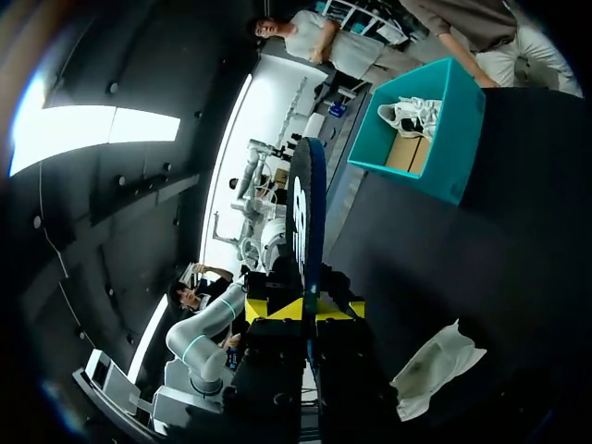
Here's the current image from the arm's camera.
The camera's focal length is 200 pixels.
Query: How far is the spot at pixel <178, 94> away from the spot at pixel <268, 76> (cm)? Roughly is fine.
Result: 229 centimeters
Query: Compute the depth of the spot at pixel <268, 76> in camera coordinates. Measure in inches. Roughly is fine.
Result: 143 inches
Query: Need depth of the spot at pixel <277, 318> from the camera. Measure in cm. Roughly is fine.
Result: 9 centimeters
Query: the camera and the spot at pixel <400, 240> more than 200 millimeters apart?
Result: yes
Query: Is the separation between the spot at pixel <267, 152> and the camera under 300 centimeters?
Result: yes
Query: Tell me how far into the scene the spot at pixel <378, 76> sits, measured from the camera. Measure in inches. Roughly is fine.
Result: 43 inches
